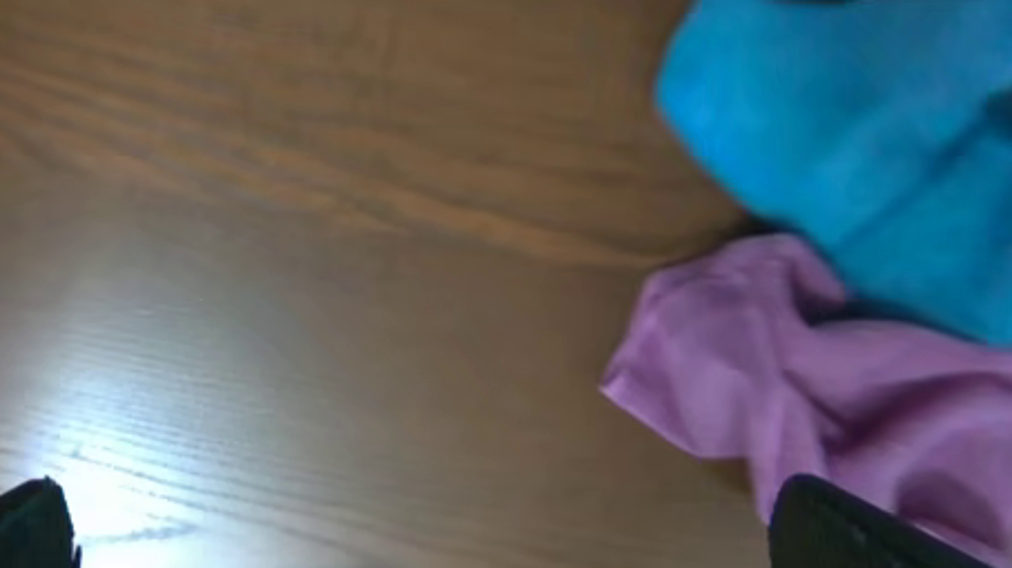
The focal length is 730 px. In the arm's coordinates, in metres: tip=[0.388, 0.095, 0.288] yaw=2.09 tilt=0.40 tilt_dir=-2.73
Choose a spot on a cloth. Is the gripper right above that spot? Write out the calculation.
Cloth: at (939, 424)
Where the gripper would land: (388, 315)
Error right in the image ≈ 0.285 m
Error up in the image ≈ -0.054 m
Image right, in the arm's axes = (cos(yaw), sin(yaw)) = (cos(2.09), sin(2.09)) = (-0.496, 0.868)
Image up, in the arm's axes = (-sin(yaw), cos(yaw)) = (-0.868, -0.496)
Move = error right · image right + error up · image up = 0.285 · (-0.496, 0.868) + (-0.054) · (-0.868, -0.496) = (-0.094, 0.274) m
Target = tip + move = (0.388, 0.095) + (-0.094, 0.274) = (0.294, 0.369) m
Distance to move = √((-0.094)² + 0.274²) = 0.290 m
Lined up (within 0.02 m)? 0.290 ≥ 0.02, so no
